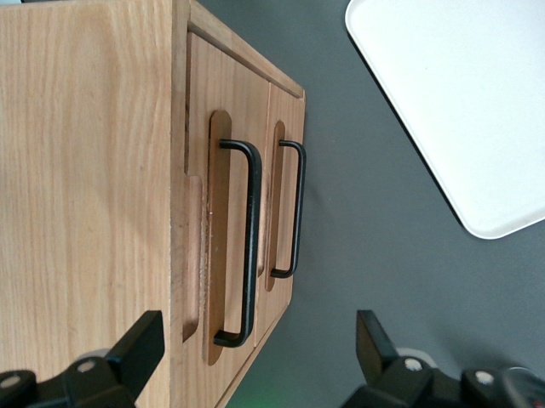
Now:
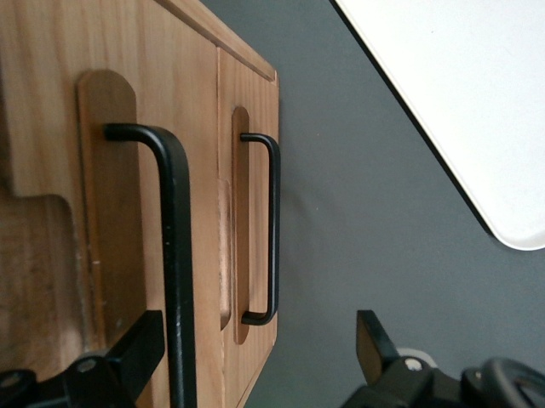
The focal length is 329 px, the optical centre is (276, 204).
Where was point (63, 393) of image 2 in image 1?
on the gripper
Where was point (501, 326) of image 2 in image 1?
[467, 298]
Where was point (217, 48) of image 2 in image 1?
[269, 83]
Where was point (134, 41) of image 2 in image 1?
[231, 90]
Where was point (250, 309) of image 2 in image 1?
[276, 267]
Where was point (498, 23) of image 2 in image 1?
[476, 65]
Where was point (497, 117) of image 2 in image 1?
[472, 136]
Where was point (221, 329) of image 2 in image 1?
[258, 276]
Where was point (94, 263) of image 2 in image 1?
[209, 213]
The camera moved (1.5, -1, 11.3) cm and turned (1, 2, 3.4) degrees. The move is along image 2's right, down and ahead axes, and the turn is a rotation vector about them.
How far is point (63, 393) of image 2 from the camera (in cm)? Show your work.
In image 1: it moves with the camera, so can't triangulate
Depth ≈ 9.2 cm
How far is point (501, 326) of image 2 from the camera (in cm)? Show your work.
In image 1: (467, 298)
Lens distortion: small
With the camera's turn undone = (467, 298) rotated by (-1, -2, -3.4) degrees = (458, 291)
Parallax in x = 458 - 501 = -43 px
Pixels from centre = 458 - 276 = 182 px
Depth = (focal length · move right - pixels from centre · move ahead) / parallax = (329 · 1.5 - 182 · 11.3) / (-43) = (493.5 - 2056.6) / (-43) = -1563.1 / (-43) = 36.4 cm
